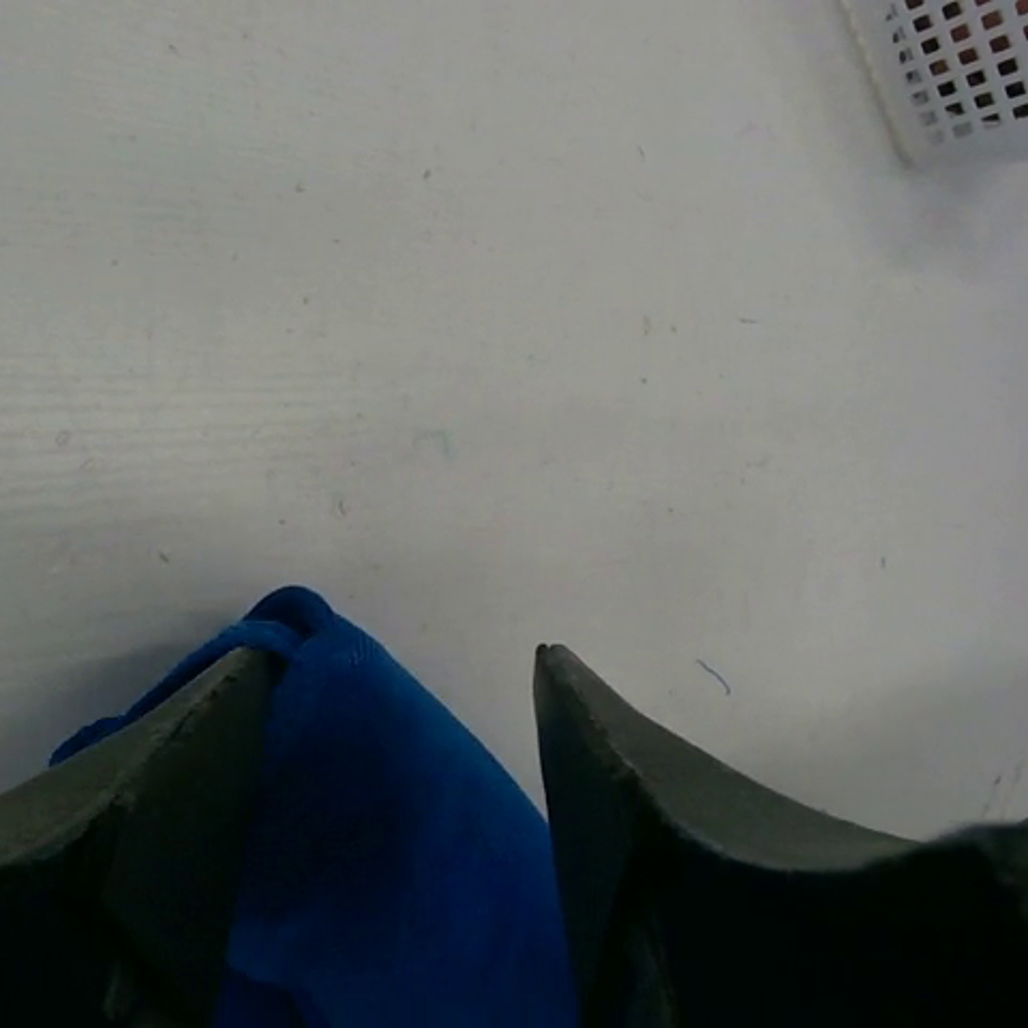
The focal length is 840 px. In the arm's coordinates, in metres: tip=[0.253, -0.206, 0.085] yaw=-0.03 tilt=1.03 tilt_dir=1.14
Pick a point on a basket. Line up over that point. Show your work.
Basket: at (984, 80)
Where the gripper would land: (332, 648)
Offset right in the picture ≈ 0.313 m
Offset up in the picture ≈ 0.233 m
Picture right, in the arm's axes = (cos(yaw), sin(yaw)) = (cos(-0.03), sin(-0.03)) = (1.000, -0.030)
Picture up, in the arm's axes = (-sin(yaw), cos(yaw)) = (0.030, 1.000)
Move = offset right * picture right + offset up * picture up = 0.313 * (1.000, -0.030) + 0.233 * (0.030, 1.000) = (0.320, 0.224) m
Target = tip + move = (0.253, -0.206) + (0.320, 0.224) = (0.573, 0.018) m
Distance to move = sqrt(0.320^2 + 0.224^2) = 0.391 m
Lined up before the move (within 0.02 m)? 0.391 >= 0.02, so no
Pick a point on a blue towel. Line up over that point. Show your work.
Blue towel: at (399, 898)
Where the gripper would land: (332, 648)
Offset right in the picture ≈ 0.015 m
Offset up in the picture ≈ -0.053 m
Picture right, in the arm's axes = (cos(yaw), sin(yaw)) = (cos(-0.03), sin(-0.03)) = (1.000, -0.030)
Picture up, in the arm's axes = (-sin(yaw), cos(yaw)) = (0.030, 1.000)
Move = offset right * picture right + offset up * picture up = 0.015 * (1.000, -0.030) + (-0.053) * (0.030, 1.000) = (0.013, -0.053) m
Target = tip + move = (0.253, -0.206) + (0.013, -0.053) = (0.266, -0.259) m
Distance to move = sqrt(0.013^2 + (-0.053)^2) = 0.055 m
Lined up before the move (within 0.02 m)? 0.055 >= 0.02, so no
